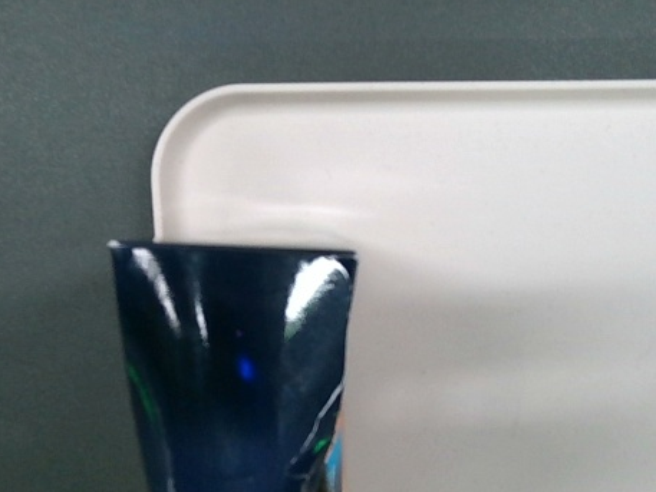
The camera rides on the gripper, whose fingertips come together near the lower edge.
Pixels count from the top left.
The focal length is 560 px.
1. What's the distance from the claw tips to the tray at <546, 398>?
110 mm
